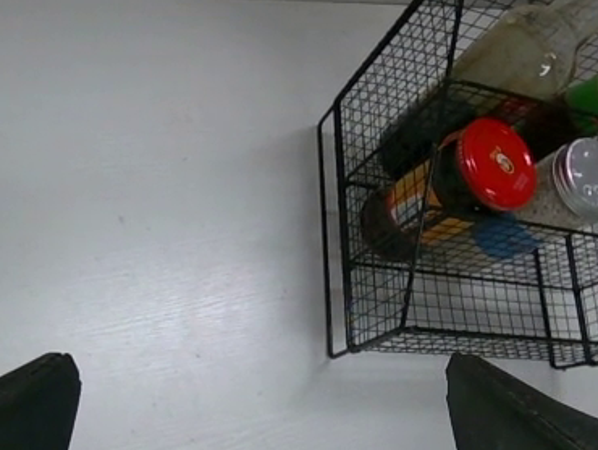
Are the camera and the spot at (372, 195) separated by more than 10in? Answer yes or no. Yes
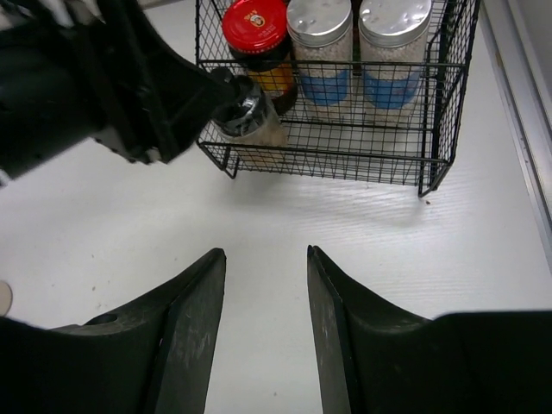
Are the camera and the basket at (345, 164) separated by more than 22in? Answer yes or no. No
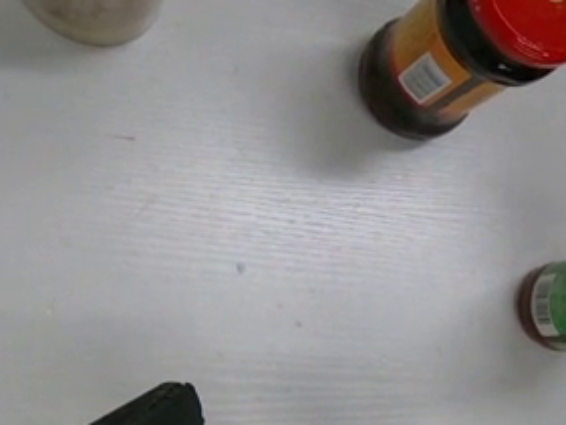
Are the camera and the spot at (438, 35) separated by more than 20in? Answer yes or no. No
